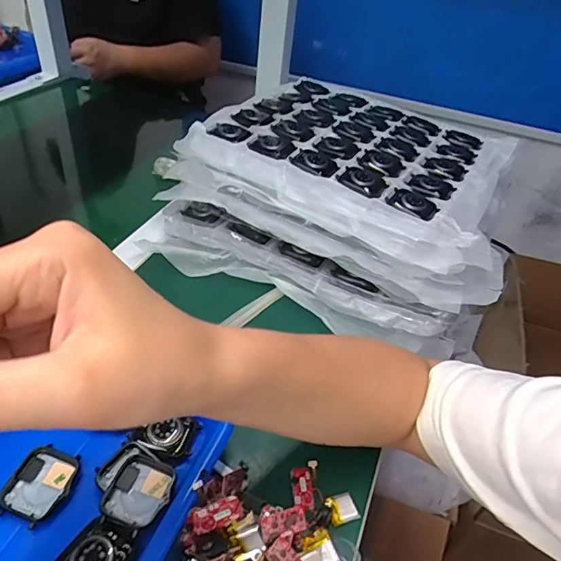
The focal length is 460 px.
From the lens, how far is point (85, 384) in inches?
5.55

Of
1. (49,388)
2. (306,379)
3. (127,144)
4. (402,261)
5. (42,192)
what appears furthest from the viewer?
(42,192)

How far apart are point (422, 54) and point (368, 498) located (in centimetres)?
90.9

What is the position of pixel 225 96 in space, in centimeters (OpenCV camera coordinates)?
(-14.5, -48.8, 123.6)

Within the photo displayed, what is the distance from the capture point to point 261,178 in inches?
18.01

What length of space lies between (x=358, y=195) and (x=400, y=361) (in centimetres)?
18.1

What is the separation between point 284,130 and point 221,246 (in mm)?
144

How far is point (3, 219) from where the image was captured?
1702 millimetres

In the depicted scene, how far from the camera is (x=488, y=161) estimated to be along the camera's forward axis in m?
0.491

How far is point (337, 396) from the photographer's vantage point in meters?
0.265

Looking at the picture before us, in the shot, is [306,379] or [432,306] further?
[432,306]

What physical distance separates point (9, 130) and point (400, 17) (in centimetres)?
134.3

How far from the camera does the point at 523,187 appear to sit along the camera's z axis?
970mm

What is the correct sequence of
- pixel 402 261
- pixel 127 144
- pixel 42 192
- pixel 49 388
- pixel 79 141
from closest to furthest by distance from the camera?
pixel 49 388 < pixel 402 261 < pixel 79 141 < pixel 127 144 < pixel 42 192

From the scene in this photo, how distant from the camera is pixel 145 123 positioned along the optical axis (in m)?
1.217

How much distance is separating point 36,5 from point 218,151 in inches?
22.17

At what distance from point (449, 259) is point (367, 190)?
0.099 m

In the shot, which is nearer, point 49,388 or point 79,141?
point 49,388

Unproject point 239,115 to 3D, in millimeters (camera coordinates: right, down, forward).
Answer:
(-48, -191, 538)

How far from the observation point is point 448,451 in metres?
0.290

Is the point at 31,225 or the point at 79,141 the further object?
the point at 31,225

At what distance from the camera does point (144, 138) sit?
1.250 m

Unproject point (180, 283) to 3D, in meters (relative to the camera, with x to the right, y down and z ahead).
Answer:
(-0.105, 0.003, 0.489)
